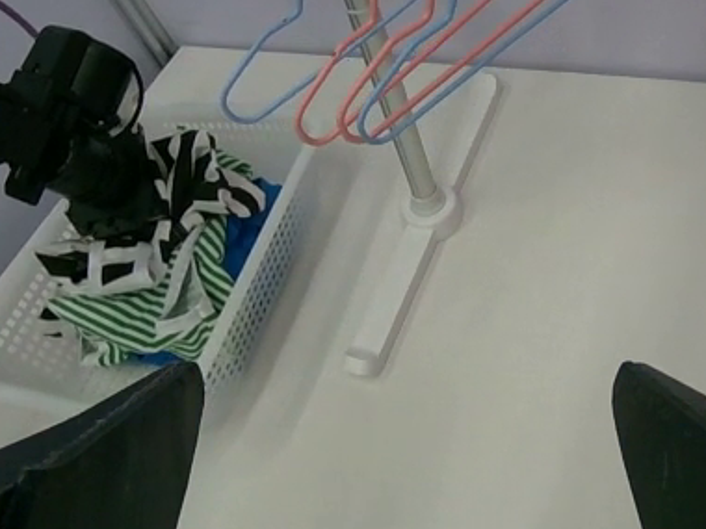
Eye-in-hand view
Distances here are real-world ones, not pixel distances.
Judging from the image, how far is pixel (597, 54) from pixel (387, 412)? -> I'd say 17.3 inches.
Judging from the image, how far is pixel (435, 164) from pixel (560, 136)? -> I'd say 5.2 inches.
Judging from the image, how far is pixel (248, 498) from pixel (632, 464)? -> I'd say 20.9 inches.
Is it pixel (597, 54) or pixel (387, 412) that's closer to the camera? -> Pixel (387, 412) is closest.
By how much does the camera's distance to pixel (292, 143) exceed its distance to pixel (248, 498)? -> by 4.2 inches
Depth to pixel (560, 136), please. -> 28.9 inches.
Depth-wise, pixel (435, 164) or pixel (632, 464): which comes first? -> Pixel (632, 464) is closer to the camera.
